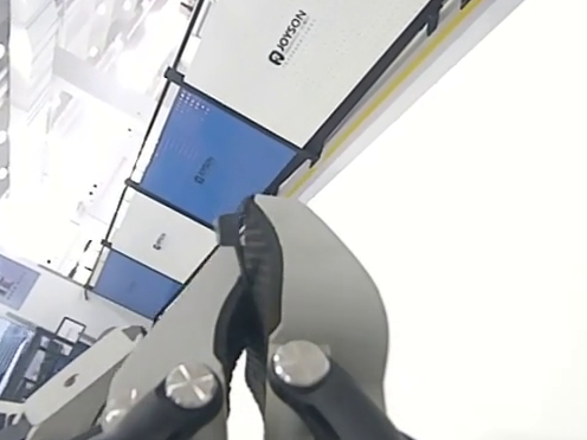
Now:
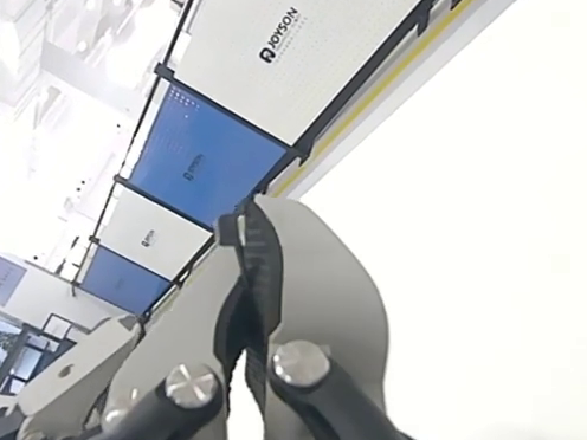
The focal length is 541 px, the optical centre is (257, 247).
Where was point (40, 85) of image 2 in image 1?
[52, 91]
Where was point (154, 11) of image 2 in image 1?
[164, 15]
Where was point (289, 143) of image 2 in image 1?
[299, 145]
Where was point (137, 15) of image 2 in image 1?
[147, 20]
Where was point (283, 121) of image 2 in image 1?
[292, 123]
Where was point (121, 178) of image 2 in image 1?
[132, 181]
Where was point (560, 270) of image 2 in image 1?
[565, 272]
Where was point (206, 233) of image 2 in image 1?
[214, 235]
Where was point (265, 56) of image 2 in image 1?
[274, 58]
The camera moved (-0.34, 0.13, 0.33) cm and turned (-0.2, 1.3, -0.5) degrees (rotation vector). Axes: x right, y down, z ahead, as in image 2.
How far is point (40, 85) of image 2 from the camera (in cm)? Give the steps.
In image 1: (52, 91)
Lens distortion: small
Without the rotation = (52, 91) rotated by (0.2, -1.3, 0.5) degrees = (39, 86)
Shift in x = 39 - 40 = -1 px, too small to triangulate
Estimated depth ≈ 619.9 cm
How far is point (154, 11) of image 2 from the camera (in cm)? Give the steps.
In image 1: (164, 15)
Lens distortion: small
Without the rotation = (164, 15) rotated by (0.2, -1.3, 0.5) degrees = (153, 11)
Shift in x = 153 - 154 = -1 px, too small to triangulate
Estimated depth ≈ 630.1 cm
